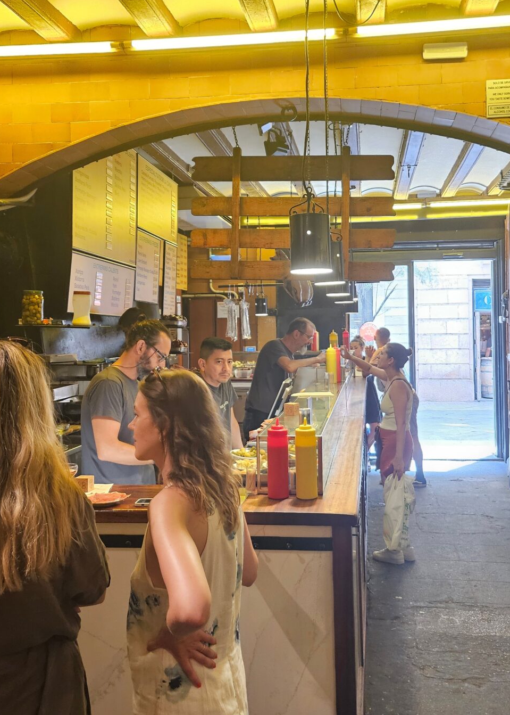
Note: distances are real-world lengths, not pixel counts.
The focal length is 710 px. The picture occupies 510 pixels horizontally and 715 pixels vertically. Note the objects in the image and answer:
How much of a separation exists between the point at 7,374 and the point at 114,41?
136 inches

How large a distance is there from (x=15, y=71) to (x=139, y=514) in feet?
11.4

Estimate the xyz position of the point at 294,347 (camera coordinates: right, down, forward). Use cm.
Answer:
(35, -9, 633)

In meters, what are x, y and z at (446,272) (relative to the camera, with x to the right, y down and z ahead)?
(4.17, -1.84, 15.36)

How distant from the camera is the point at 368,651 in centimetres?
410

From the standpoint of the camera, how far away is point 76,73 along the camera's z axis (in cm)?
462

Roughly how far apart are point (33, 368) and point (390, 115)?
369cm

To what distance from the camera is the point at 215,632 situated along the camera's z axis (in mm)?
1659

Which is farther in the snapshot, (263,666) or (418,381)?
(418,381)

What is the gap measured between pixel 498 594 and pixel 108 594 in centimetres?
325

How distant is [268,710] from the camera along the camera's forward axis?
2429mm

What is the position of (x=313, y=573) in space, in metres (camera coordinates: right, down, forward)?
(0.20, 0.72, 2.45)

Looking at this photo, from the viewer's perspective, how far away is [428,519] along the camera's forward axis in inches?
269

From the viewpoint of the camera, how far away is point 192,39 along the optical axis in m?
4.26

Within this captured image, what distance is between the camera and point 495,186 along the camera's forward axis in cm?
948

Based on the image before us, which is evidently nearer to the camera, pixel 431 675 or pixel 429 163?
pixel 431 675

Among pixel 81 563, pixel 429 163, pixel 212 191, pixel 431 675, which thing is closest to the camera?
pixel 81 563

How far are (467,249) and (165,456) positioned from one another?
9862mm

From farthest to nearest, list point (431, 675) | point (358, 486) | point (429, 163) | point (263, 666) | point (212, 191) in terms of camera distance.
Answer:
point (212, 191) > point (429, 163) > point (431, 675) > point (358, 486) > point (263, 666)

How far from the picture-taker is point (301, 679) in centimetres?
242

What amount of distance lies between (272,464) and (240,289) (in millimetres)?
8607

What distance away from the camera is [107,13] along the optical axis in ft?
13.8

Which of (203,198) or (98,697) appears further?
(203,198)
